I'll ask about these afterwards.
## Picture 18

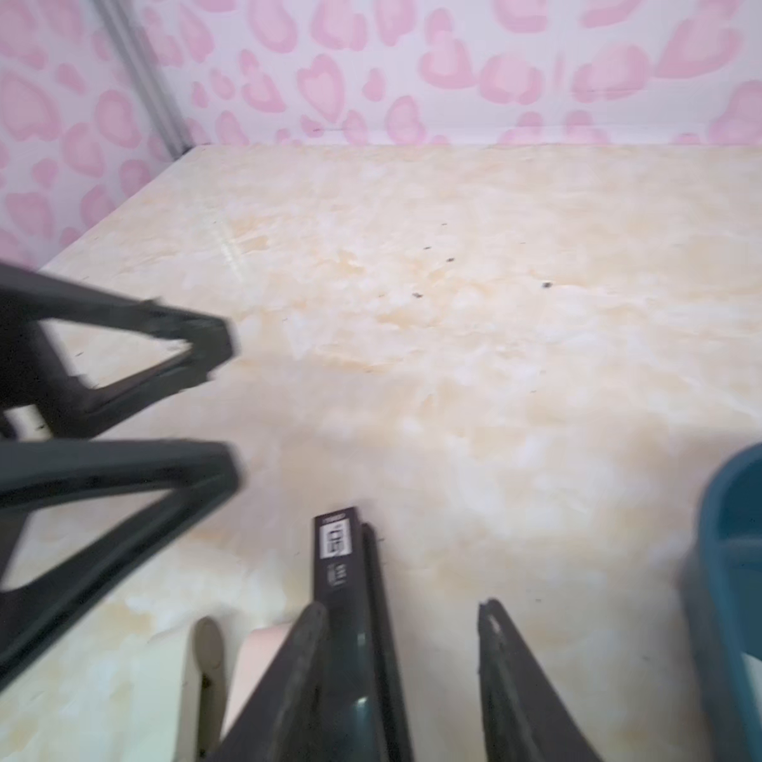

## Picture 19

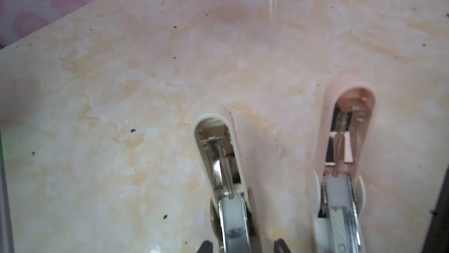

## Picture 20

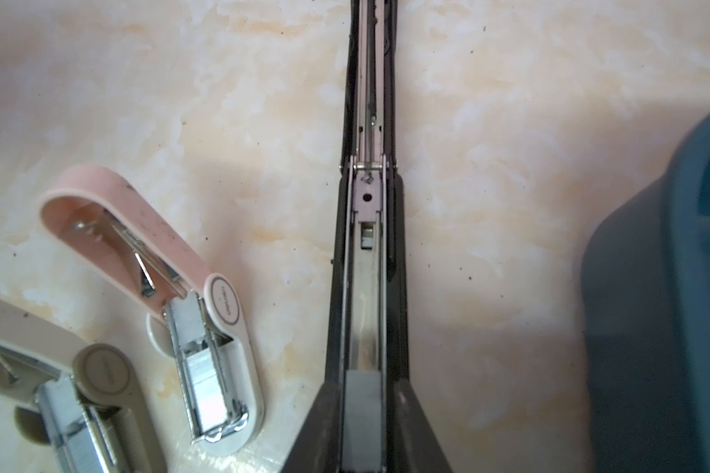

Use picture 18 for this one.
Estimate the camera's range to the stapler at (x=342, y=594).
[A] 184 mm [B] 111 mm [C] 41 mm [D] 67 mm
[A]
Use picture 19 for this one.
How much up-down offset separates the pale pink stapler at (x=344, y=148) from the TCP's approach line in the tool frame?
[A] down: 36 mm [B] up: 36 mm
[B]
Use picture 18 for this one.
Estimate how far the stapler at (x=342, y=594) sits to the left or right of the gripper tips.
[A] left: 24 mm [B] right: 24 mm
[A]
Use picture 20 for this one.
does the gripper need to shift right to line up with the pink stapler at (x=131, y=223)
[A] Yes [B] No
[B]
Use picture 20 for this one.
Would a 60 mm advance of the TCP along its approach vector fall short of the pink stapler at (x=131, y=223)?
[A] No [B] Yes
[A]
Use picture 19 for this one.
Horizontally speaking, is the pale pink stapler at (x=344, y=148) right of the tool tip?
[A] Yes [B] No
[A]
